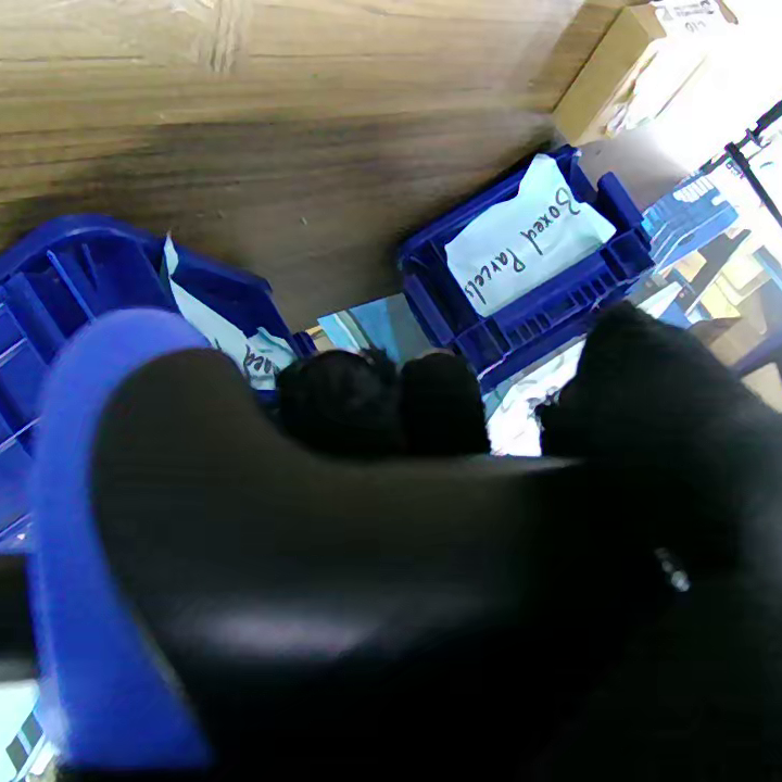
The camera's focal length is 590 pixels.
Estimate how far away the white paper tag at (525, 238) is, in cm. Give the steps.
Actual size ~ 12.2 cm
Edge pixels: (464, 293), (573, 197)
Size in the image = sqrt((573 - 464)**2 + (293 - 197)**2) = 145 px
Distance = focal length * actual size / size in the image = 590 * 12.2 / 145 = 49.6 cm
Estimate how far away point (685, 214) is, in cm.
111.2
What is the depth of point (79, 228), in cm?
26.4
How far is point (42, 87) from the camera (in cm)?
21.8
